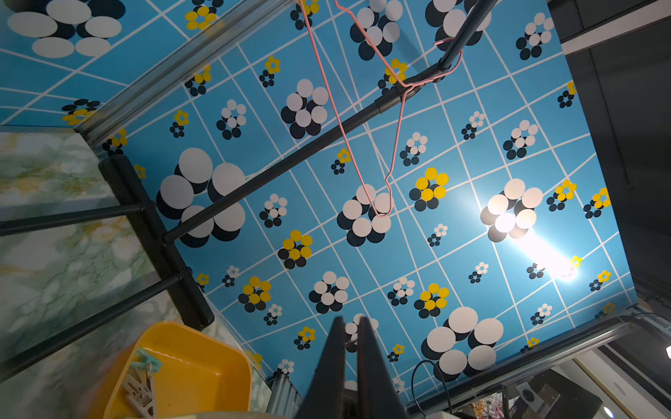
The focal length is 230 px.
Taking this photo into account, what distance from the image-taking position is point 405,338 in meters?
0.633

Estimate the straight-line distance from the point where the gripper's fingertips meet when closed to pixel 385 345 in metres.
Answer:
0.644

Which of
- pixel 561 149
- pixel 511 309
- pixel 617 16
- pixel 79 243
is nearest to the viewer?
pixel 79 243

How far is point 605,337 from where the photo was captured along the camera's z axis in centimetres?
58.9

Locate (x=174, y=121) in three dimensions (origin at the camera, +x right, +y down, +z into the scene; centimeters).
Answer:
(-39.9, -16.5, 54.1)

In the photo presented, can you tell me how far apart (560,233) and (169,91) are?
95.0 cm

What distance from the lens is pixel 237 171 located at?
0.561m

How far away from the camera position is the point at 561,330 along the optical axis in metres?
0.623

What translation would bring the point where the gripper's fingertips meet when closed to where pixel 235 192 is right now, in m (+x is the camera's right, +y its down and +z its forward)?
(-0.237, -0.061, 0.403)

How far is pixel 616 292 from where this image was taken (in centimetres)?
59.2

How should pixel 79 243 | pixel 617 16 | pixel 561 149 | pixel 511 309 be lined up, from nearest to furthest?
pixel 79 243 → pixel 561 149 → pixel 511 309 → pixel 617 16

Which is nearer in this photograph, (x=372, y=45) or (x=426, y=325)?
(x=372, y=45)

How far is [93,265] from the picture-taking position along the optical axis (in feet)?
1.319

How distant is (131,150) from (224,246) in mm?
304

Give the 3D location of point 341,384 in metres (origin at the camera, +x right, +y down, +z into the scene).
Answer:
(-0.001, 0.047, 0.063)

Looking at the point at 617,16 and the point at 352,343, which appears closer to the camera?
the point at 352,343

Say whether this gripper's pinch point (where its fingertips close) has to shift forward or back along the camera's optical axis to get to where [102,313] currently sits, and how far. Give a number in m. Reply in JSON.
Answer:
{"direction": "forward", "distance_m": 0.267}

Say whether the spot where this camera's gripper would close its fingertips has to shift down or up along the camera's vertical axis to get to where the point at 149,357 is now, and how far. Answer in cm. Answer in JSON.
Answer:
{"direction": "down", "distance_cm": 20.6}

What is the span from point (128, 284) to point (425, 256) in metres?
0.622

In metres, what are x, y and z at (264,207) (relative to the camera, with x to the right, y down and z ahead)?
(-0.202, 0.024, 0.577)

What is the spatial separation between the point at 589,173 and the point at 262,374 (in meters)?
0.947

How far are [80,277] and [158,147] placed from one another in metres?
0.291

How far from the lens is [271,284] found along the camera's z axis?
2.020 ft

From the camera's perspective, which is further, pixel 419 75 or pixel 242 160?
pixel 242 160

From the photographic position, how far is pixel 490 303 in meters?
0.604

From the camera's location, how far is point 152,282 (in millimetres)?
474

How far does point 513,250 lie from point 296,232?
1.748ft
